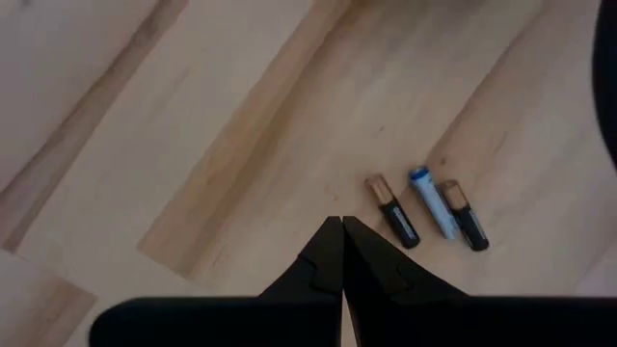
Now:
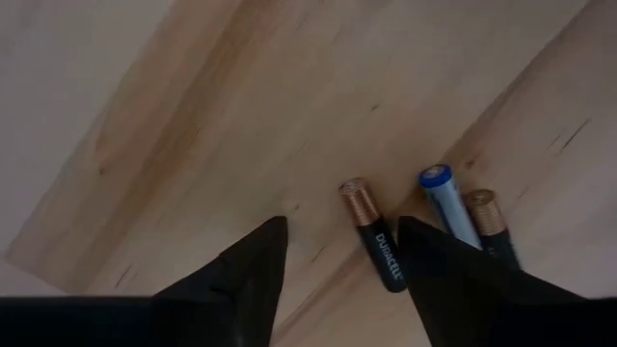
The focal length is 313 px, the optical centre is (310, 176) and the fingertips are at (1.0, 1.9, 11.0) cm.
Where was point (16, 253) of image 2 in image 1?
[147, 245]
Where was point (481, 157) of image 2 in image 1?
[446, 159]
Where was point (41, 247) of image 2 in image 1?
[164, 239]
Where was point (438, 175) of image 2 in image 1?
[419, 172]
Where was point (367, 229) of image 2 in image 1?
[386, 208]
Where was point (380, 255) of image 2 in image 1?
[397, 222]
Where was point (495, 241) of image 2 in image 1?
[461, 212]
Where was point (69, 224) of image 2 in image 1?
[184, 220]
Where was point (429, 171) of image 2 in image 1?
[414, 170]
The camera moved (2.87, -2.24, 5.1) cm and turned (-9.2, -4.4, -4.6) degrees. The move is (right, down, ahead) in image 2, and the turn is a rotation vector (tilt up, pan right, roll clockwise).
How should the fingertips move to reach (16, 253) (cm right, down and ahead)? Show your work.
In image 1: (147, 245)
Lens distortion: small
Without the rotation = (147, 245) rotated by (9.2, 4.4, 4.6) degrees = (176, 181)
Parallax in x = 176 − 16 = 160 px
Pixels from centre = 176 − 310 = -134 px
Depth = (focal length × move right − pixels from centre × move ahead) ÷ parallax = (313 × 2.87 − (-134) × 5.1) ÷ 160 = (898.31 − (-683.4)) ÷ 160 = 1581.71 ÷ 160 = 9.9 cm
Right of the camera = (x − centre x) × depth ÷ focal length = (16 − 310) × 9.9 ÷ 313 = -9.3 cm
Down from the camera = (y − centre y) × depth ÷ focal length = (253 − 176) × 9.9 ÷ 313 = 2.4 cm
From the fingertips = (right, down, depth) − fingertips = (-9.3, 2.4, 9.9) − (1.0, 1.9, 11.0) = (-10.3, 0.5, -1.1) cm
Between the fingers? no
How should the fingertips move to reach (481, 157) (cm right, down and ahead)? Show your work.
In image 1: (446, 159)
Lens distortion: small
Without the rotation = (446, 159) rotated by (9.2, 4.4, 4.6) degrees = (482, 119)
Parallax in y = 119 − 157 = -38 px
Pixels from centre = 119 − 176 = -57 px
Depth = (focal length × move down − pixels from centre × move ahead) ÷ parallax = (313 × (-2.24) − (-57) × 5.1) ÷ (-38) = (-701.12 − (-290.7)) ÷ (-38) = -410.42 ÷ (-38) = 10.8 cm
Right of the camera = (x − centre x) × depth ÷ focal length = (481 − 310) × 10.8 ÷ 313 = 5.9 cm
Down from the camera = (y − centre y) × depth ÷ focal length = (157 − 176) × 10.8 ÷ 313 = -0.7 cm
From the fingertips = (right, down, depth) − fingertips = (5.9, -0.7, 10.8) − (1.0, 1.9, 11.0) = (4.9, -2.6, -0.2) cm
Between the fingers? no
